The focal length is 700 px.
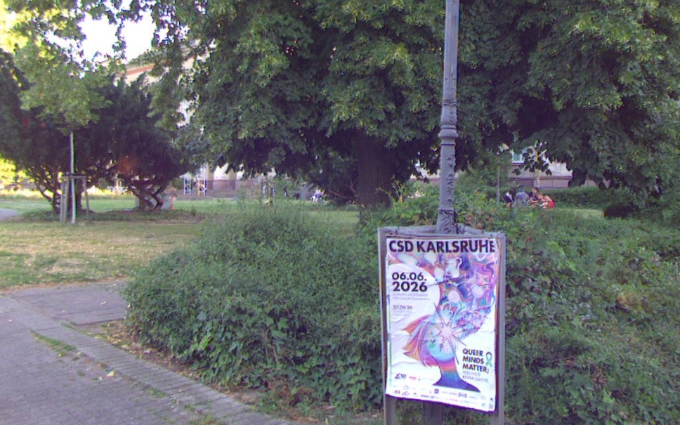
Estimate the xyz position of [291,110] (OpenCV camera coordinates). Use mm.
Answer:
(-862, -1721, 12178)

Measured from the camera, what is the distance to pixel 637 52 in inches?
371

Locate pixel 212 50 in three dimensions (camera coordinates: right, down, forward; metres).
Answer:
(-2.65, -3.22, 14.31)

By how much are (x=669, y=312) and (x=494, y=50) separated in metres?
6.36

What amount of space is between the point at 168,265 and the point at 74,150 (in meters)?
15.8

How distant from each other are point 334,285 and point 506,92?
739 cm

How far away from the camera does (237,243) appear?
6.05 meters

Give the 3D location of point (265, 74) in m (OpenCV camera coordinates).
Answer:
(-1.44, -2.56, 13.40)

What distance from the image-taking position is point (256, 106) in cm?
1142

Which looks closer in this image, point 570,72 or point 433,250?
point 433,250

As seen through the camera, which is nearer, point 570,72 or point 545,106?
point 570,72

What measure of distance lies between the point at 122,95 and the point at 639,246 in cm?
1662

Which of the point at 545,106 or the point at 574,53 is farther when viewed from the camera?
the point at 545,106

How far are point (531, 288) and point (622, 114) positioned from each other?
24.8 feet

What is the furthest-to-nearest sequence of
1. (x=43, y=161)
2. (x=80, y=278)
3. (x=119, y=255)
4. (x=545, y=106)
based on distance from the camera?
(x=43, y=161) > (x=545, y=106) > (x=119, y=255) > (x=80, y=278)

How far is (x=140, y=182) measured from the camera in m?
23.8

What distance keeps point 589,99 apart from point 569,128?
62.2 inches

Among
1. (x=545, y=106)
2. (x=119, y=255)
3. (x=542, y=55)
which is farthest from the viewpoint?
(x=545, y=106)

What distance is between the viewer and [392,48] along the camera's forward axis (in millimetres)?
10080

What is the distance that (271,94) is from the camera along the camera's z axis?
38.7 ft

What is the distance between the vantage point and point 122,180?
23.9 m

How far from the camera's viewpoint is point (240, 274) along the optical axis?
5.34 meters

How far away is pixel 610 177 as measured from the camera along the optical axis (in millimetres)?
12586
